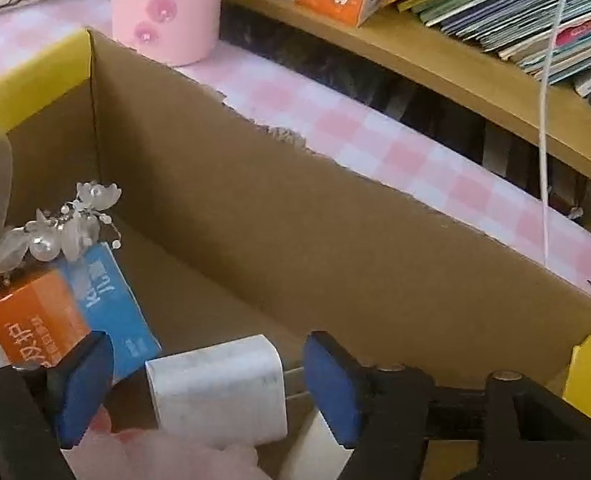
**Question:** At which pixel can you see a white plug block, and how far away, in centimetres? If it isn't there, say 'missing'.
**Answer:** (216,388), 19.6 centimetres

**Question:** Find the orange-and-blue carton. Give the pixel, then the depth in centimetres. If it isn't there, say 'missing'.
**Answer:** (73,312), 18.7 centimetres

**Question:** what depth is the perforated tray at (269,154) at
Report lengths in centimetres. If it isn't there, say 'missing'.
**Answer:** missing

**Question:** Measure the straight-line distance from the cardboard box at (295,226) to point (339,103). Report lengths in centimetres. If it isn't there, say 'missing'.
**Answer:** approx. 21.2 centimetres

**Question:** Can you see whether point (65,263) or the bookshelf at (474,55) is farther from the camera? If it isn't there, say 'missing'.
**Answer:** the bookshelf at (474,55)

